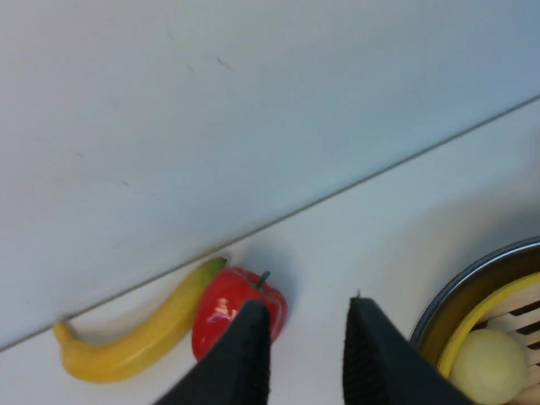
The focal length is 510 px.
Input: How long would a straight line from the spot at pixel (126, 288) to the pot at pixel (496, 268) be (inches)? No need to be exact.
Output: 13 in
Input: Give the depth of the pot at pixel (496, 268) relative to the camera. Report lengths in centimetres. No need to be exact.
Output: 35 cm
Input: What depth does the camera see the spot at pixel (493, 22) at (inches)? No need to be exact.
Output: 13 in
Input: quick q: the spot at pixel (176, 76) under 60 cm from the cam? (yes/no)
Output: Yes
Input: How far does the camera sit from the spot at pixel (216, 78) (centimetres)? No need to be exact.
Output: 29 cm
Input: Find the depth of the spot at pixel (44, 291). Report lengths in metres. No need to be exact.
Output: 0.45 m
